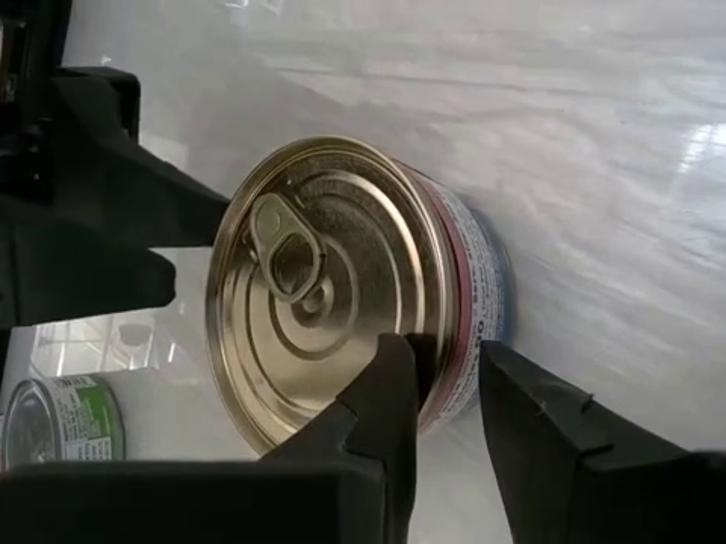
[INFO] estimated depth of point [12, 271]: 0.126 meters.
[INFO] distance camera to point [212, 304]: 0.162 meters.
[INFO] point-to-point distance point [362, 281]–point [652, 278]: 0.075 meters.
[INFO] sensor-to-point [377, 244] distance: 0.124 meters.
